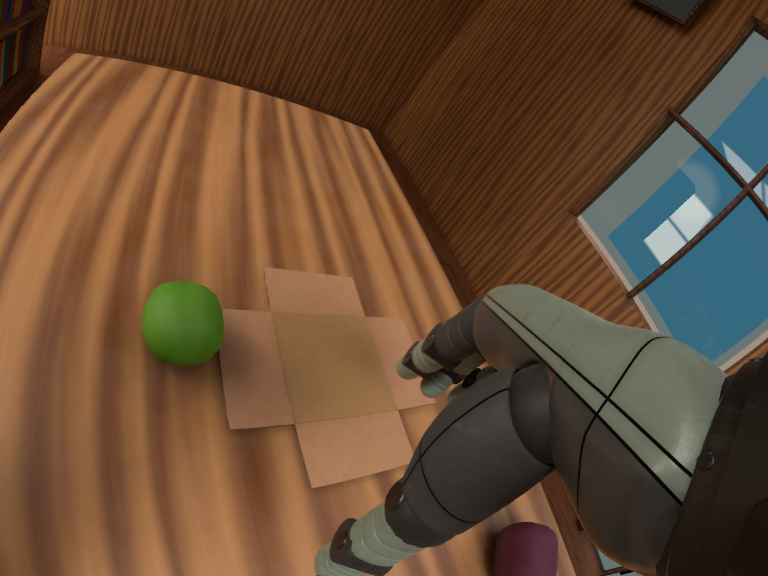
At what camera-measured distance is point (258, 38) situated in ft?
7.358

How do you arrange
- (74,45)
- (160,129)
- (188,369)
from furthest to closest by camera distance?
1. (74,45)
2. (160,129)
3. (188,369)

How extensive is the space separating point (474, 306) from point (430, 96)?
10.792 ft

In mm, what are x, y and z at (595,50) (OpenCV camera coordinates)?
(1371, -1540, 1682)

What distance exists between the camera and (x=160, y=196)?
0.987 feet

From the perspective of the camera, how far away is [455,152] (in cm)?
264.9

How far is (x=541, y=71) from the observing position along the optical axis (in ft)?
6.638

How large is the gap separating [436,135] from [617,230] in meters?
1.646

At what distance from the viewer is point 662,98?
1.378 metres

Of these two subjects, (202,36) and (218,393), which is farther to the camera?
(202,36)

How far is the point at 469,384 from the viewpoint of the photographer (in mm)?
227

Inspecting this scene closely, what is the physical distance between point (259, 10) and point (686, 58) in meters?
2.910

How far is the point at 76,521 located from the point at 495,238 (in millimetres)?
2424

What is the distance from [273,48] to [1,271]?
2.986 m

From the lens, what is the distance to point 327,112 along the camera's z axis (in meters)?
3.008

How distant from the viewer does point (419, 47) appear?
273.2cm

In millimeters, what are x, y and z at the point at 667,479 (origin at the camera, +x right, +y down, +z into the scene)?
(49, 33, 42)

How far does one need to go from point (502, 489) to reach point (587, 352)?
0.042 metres

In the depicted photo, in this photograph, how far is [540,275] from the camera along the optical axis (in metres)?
2.025

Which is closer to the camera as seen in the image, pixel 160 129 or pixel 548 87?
pixel 160 129

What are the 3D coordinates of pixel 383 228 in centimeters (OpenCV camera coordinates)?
(-0.1, -8.2, 48.9)

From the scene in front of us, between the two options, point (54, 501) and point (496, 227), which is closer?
point (54, 501)

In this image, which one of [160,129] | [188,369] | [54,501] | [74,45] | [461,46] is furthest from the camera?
[461,46]
